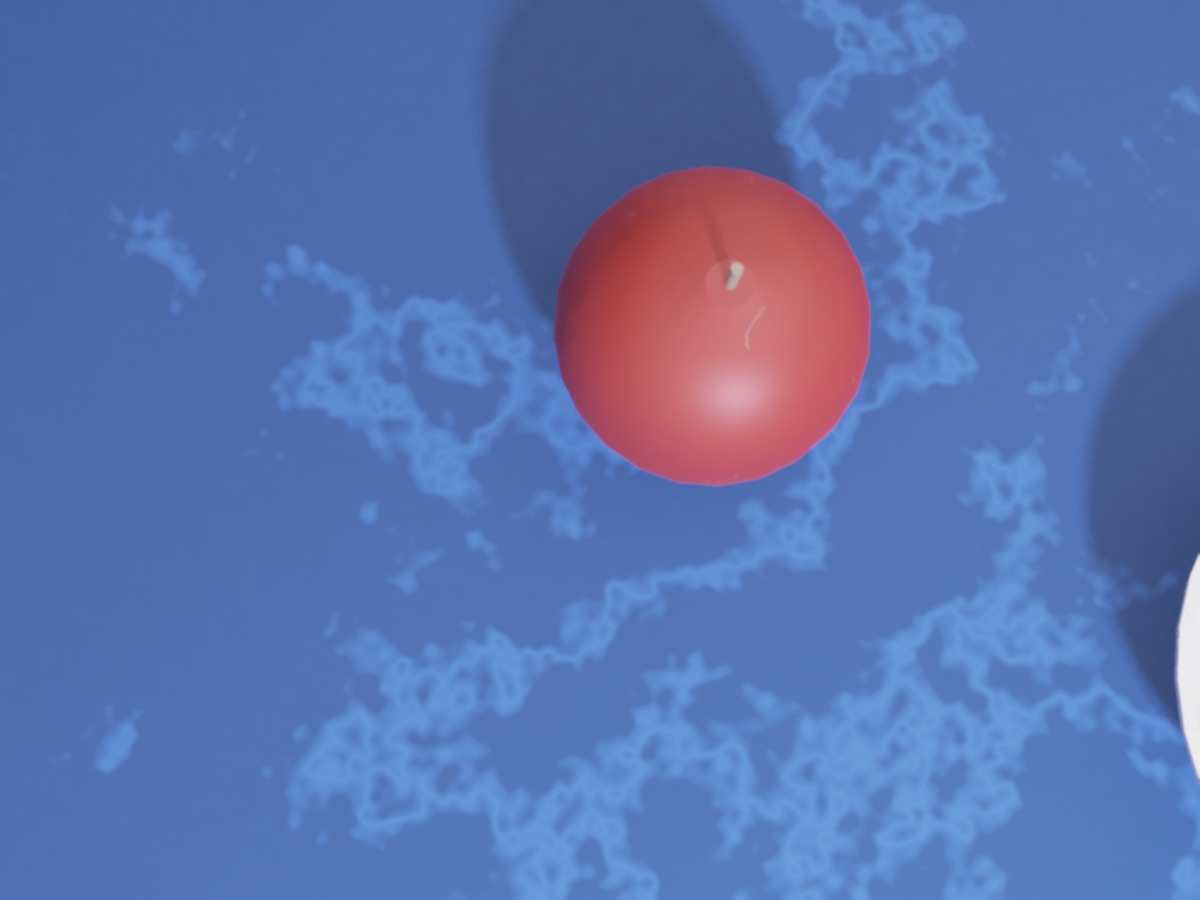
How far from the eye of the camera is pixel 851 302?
293 mm

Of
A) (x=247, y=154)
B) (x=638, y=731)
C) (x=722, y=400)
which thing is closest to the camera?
(x=722, y=400)

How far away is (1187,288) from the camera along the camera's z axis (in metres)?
0.356

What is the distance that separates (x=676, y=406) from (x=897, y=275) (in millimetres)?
99

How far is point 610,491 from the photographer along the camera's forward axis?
1.117 feet

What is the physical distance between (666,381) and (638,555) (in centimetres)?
6.8

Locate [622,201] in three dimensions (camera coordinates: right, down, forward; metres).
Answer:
(0.005, -0.056, 0.302)

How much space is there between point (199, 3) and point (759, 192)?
16.9 centimetres

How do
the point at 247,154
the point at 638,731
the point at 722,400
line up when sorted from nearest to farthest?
the point at 722,400, the point at 638,731, the point at 247,154

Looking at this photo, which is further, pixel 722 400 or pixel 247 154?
pixel 247 154

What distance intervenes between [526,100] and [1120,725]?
221 millimetres

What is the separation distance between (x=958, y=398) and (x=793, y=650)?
0.078 metres

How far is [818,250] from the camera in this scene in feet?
0.949

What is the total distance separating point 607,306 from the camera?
0.288 metres

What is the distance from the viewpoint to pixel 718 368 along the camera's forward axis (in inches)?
11.06

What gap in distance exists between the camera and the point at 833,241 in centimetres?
29.5

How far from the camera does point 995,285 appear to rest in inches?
13.95

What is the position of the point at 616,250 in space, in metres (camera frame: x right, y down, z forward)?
(0.004, -0.043, 0.290)

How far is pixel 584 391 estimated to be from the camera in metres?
0.299

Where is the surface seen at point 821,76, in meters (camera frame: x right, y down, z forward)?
(0.060, -0.101, 0.363)

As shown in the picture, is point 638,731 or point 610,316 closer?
point 610,316
